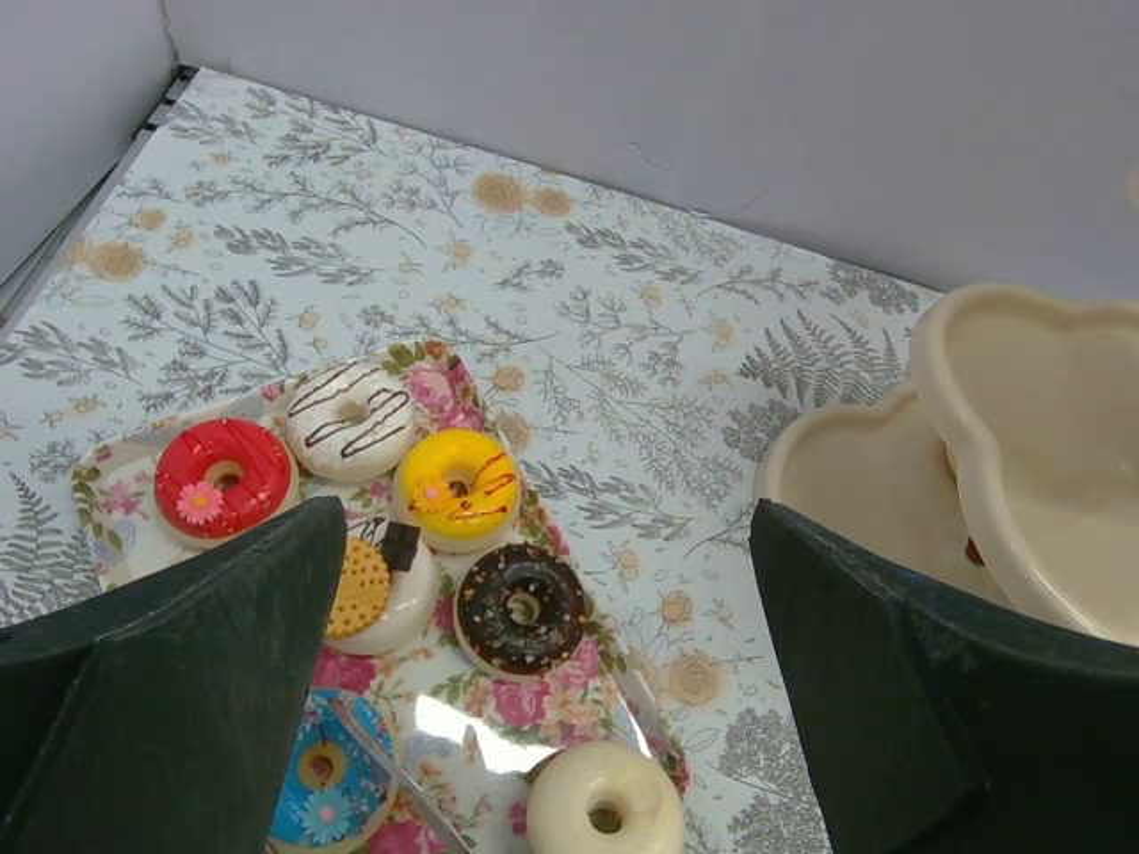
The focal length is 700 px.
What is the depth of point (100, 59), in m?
0.448
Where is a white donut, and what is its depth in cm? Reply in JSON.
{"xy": [602, 799], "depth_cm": 31.0}
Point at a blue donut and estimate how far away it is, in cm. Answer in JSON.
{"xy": [339, 792], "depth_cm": 28.7}
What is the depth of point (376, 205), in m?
0.488
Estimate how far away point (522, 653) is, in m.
0.334
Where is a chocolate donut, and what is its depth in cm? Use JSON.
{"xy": [516, 579], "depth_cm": 35.3}
